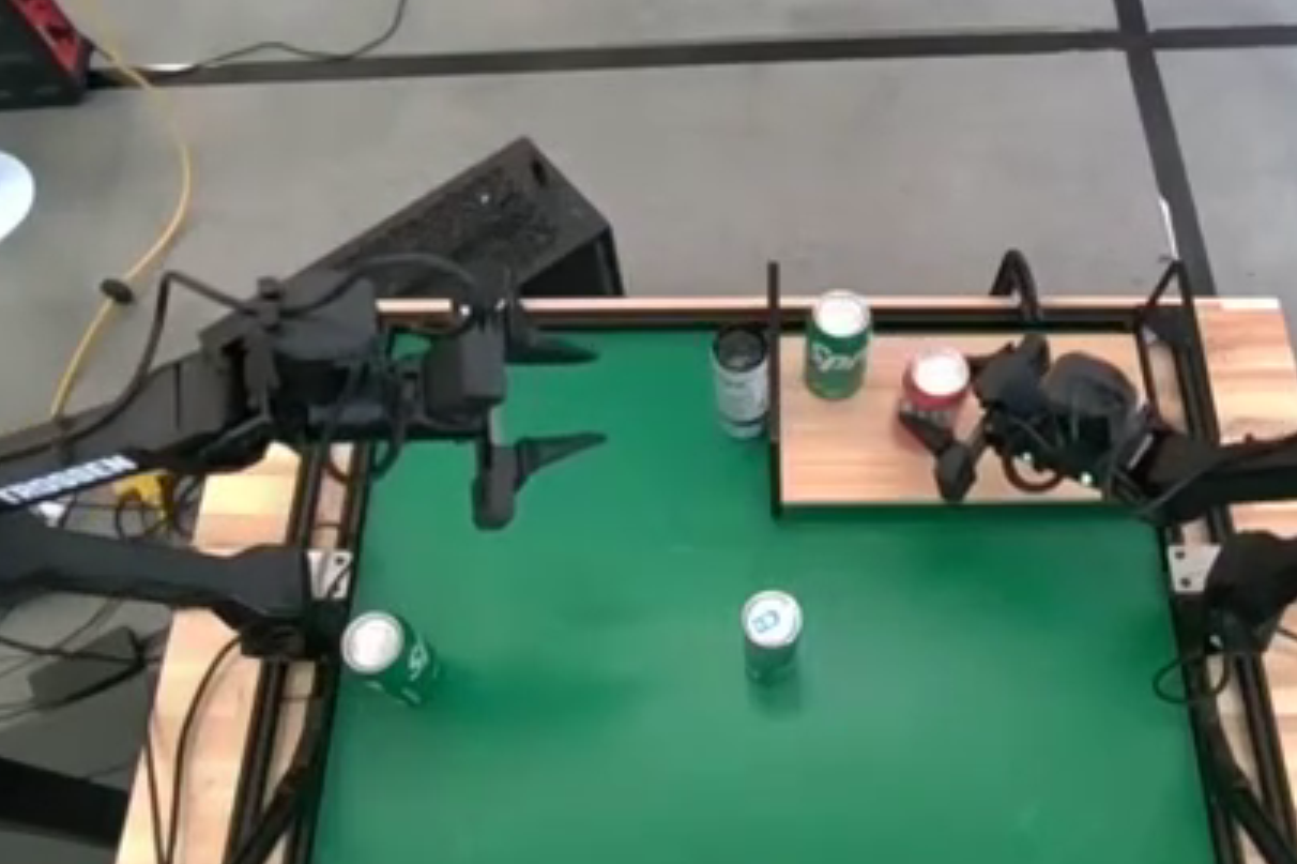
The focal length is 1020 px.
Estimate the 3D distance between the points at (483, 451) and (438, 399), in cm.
6.1
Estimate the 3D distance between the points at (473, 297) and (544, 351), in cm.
6.4
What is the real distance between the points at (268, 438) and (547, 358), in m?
0.201
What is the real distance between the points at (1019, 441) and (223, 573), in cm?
71.0
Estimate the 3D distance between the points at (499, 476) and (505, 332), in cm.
11.2
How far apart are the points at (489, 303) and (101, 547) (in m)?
0.378
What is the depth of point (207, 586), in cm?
85.6
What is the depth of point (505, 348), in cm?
74.2
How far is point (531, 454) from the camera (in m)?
0.700
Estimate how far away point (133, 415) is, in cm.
64.6
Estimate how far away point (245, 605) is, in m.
0.878
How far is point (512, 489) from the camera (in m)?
0.682
